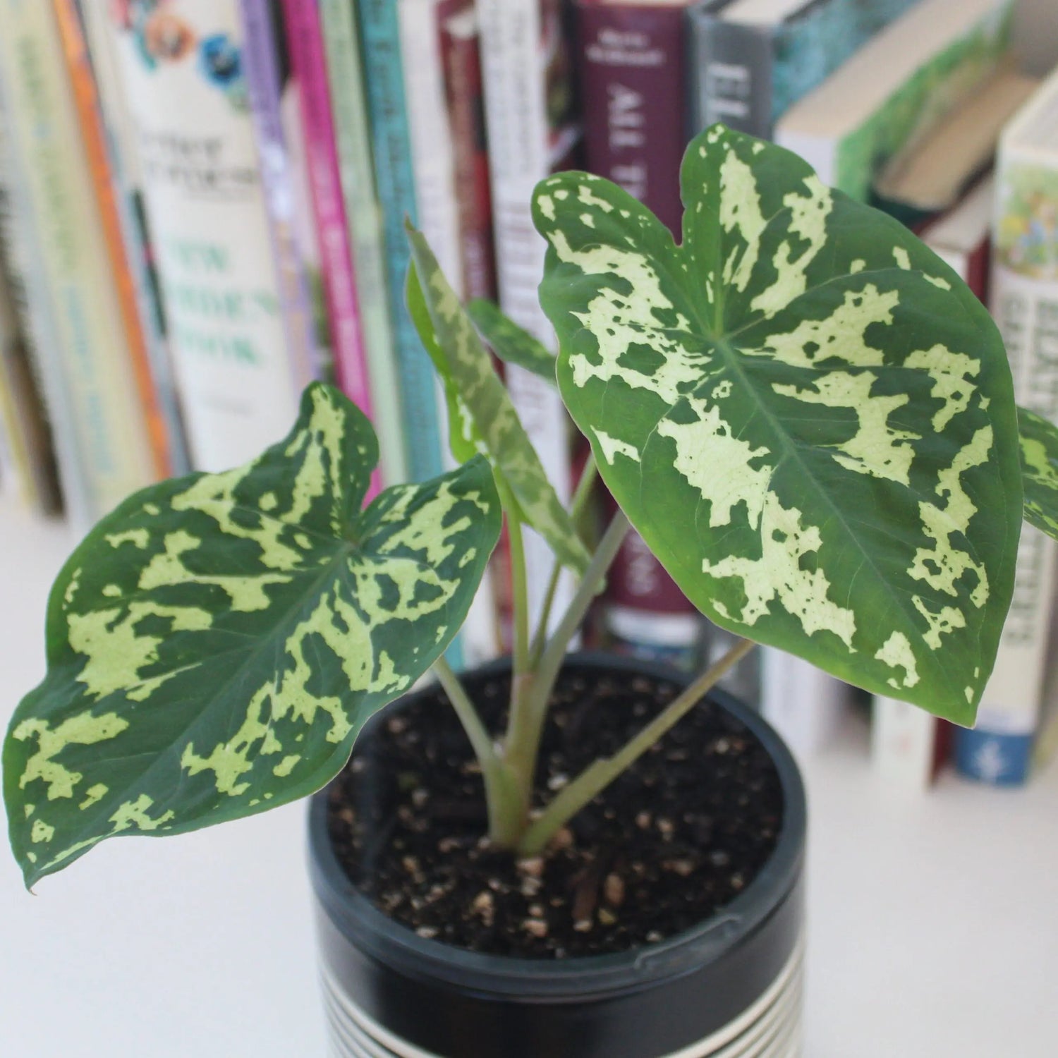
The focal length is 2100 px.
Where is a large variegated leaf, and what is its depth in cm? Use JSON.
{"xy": [797, 414], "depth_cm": 45.2}
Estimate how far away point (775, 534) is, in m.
0.429
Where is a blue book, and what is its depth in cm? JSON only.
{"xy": [994, 755], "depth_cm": 72.8}
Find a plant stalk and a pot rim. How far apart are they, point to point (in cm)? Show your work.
Plant stalk: pixel (552, 662), depth: about 53.3 cm
Pot rim: pixel (575, 968), depth: about 48.5 cm
Gap across the image: about 6.8 cm
Depth gap = 53.3 - 48.5 = 4.8 cm
Total distance = sqrt(gap across the image^2 + depth gap^2) = sqrt(6.8^2 + 4.8^2) = 8.3 cm
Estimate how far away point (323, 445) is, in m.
0.524
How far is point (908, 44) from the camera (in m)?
0.696
